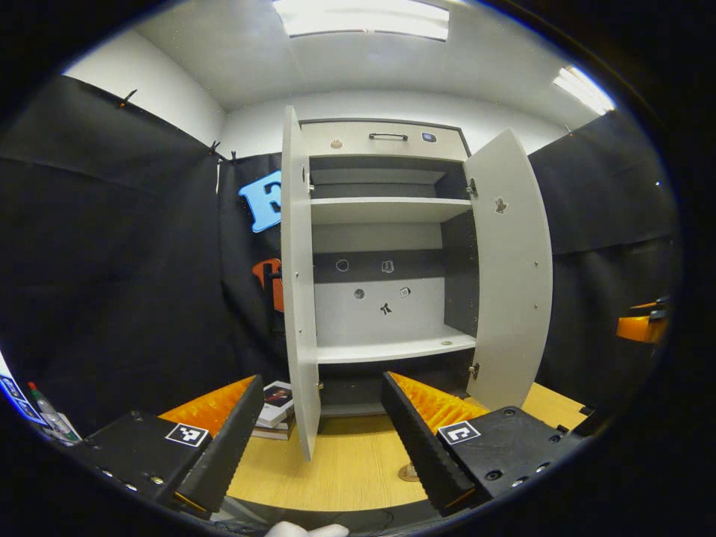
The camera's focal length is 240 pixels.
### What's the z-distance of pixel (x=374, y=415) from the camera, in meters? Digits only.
0.673

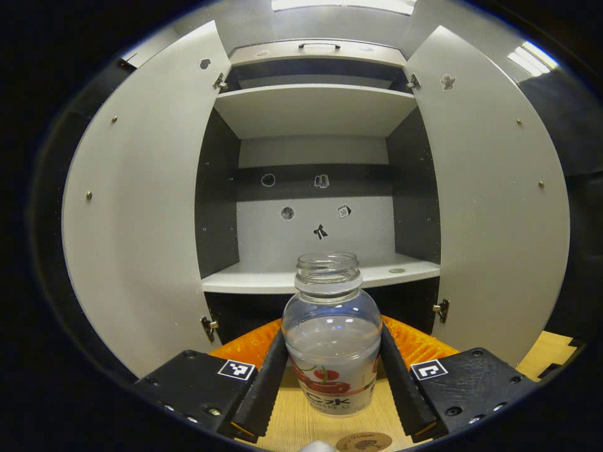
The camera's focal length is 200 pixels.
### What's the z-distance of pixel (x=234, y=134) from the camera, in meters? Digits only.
0.519

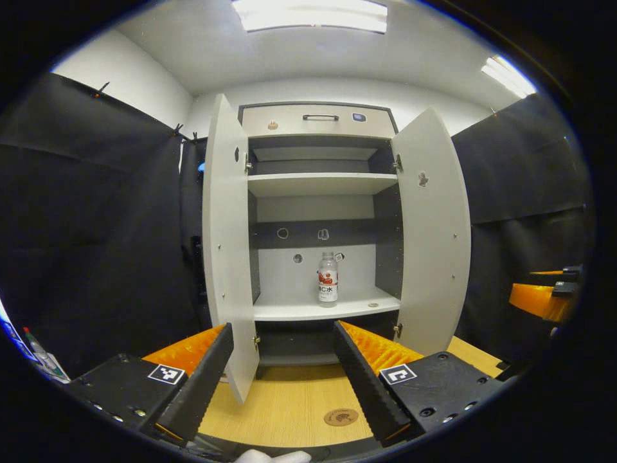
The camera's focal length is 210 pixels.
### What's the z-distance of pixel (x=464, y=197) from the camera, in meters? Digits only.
0.313

